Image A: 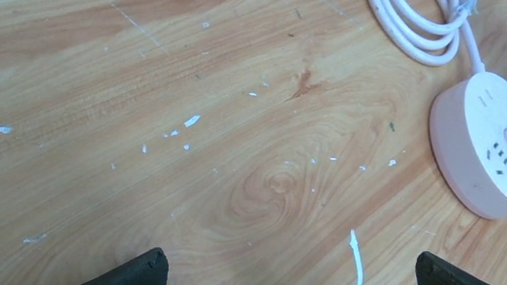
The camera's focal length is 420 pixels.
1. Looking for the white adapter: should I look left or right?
right
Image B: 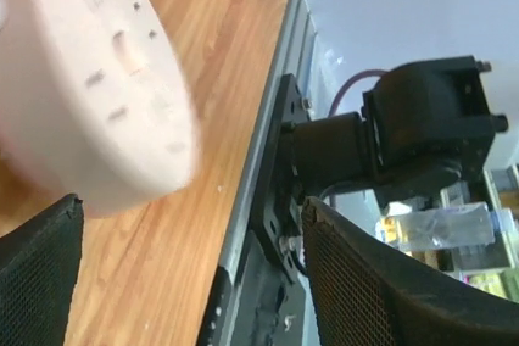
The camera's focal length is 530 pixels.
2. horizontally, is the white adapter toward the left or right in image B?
left
